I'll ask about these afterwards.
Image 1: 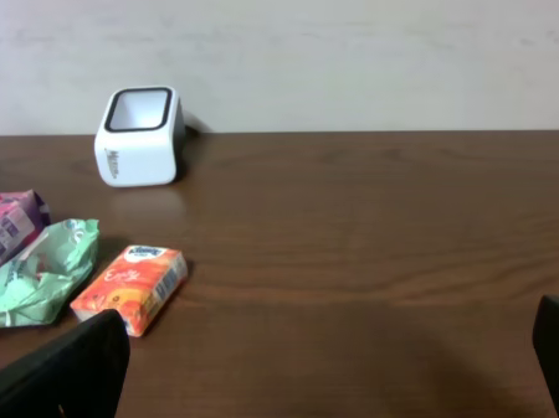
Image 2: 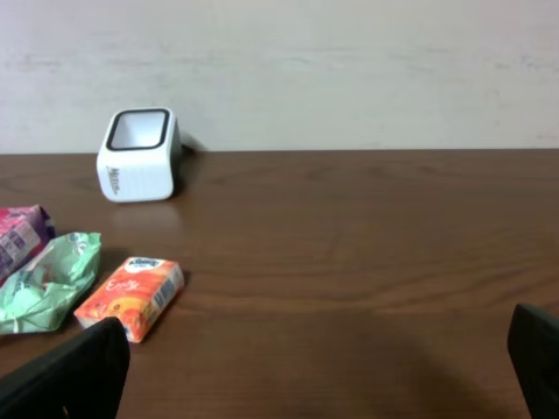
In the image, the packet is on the left.
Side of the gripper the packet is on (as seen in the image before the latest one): left
